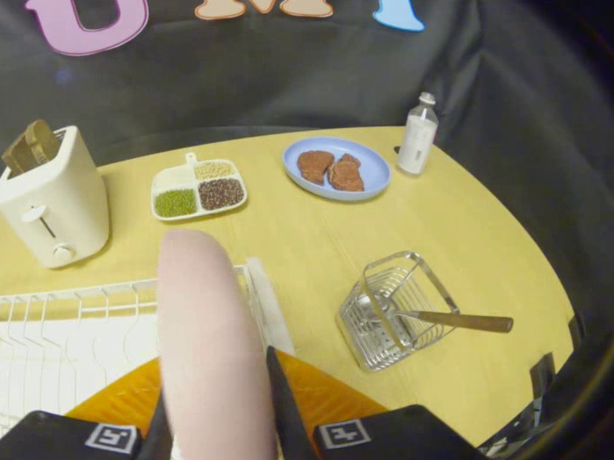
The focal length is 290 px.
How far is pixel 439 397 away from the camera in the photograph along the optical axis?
25.7cm

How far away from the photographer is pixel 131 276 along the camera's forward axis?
336 millimetres

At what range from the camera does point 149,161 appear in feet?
1.909

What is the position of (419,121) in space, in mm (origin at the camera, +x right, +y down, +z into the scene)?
(239, -242, 507)

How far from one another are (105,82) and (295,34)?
51.7 centimetres

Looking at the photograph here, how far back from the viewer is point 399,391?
263 mm

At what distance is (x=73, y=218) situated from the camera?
29.1cm

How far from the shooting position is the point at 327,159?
58.3cm

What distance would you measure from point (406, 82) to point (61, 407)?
1142mm

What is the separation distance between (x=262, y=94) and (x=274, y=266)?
59.4 cm

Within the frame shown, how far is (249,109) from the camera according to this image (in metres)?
0.738

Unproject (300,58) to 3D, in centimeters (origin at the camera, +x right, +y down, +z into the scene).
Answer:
(2.3, -53.4, 65.6)

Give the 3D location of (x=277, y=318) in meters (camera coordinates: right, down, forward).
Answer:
(-0.022, 0.084, 0.229)

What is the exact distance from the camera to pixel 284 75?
684 millimetres

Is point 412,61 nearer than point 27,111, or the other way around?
point 27,111

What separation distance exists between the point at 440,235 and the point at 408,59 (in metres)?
0.662

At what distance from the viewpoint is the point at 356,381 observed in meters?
0.271

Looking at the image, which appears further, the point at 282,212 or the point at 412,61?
the point at 412,61

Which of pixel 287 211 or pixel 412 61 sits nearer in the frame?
pixel 287 211

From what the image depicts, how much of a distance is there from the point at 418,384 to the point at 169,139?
858mm

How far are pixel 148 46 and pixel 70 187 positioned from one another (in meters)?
0.516
